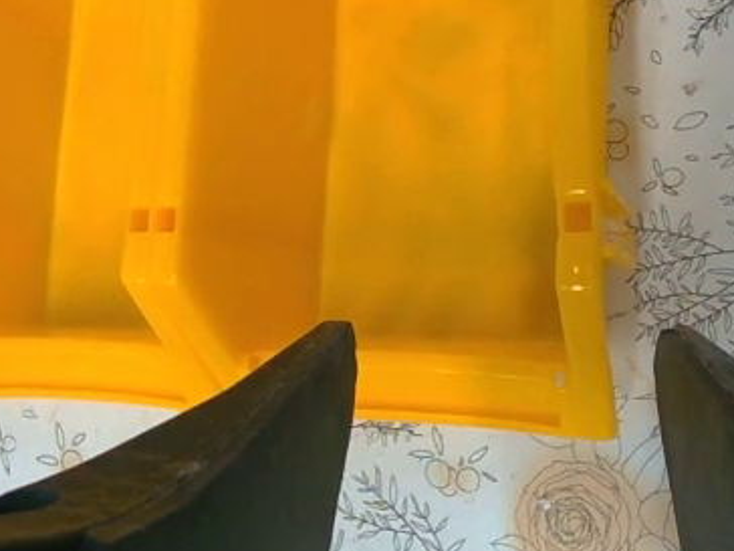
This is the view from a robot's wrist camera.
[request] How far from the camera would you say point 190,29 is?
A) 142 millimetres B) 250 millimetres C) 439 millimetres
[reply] B
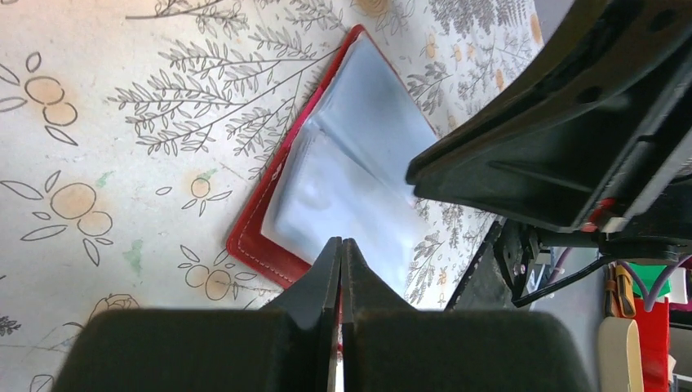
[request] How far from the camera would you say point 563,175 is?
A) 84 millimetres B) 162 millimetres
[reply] B
